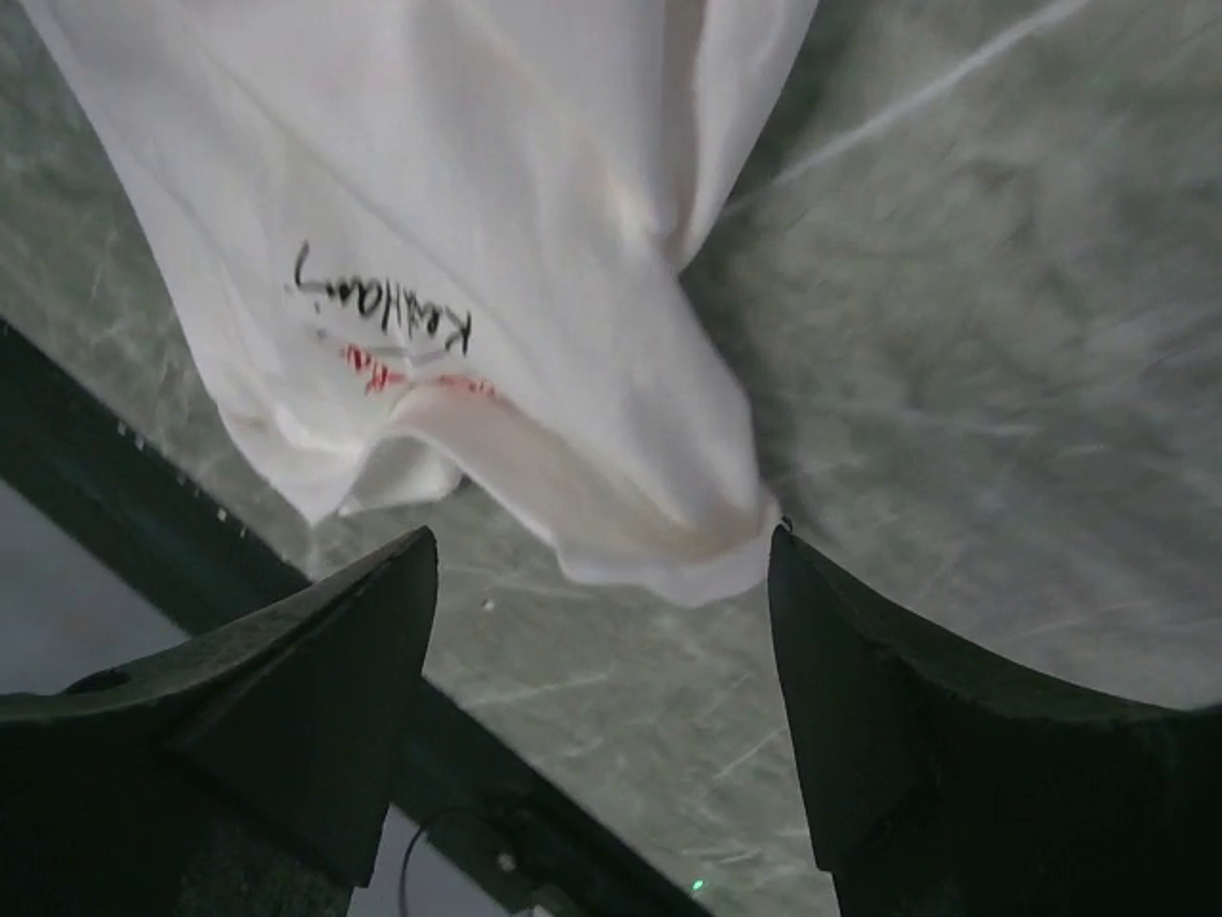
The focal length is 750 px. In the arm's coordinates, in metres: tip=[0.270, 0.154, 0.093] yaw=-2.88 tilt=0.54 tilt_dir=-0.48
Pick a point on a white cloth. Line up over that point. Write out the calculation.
White cloth: pixel (422, 214)
Going straight down, the gripper lands at: (690, 436)
Offset right in the image ~ -0.056 m
Offset up in the image ~ 0.054 m
Image right, in the arm's axes = (cos(yaw), sin(yaw)) = (cos(-2.88), sin(-2.88)) = (-0.966, -0.259)
Image up, in the arm's axes = (-sin(yaw), cos(yaw)) = (0.259, -0.966)
Move = offset right * image right + offset up * image up = -0.056 * (-0.966, -0.259) + 0.054 * (0.259, -0.966) = (0.068, -0.038) m
New position = tip + move = (0.270, 0.154) + (0.068, -0.038) = (0.338, 0.116) m
Distance to move = sqrt(0.068**2 + (-0.038)**2) = 0.078 m
Already lined up (within 0.02 m)? 0.078 >= 0.02, so no
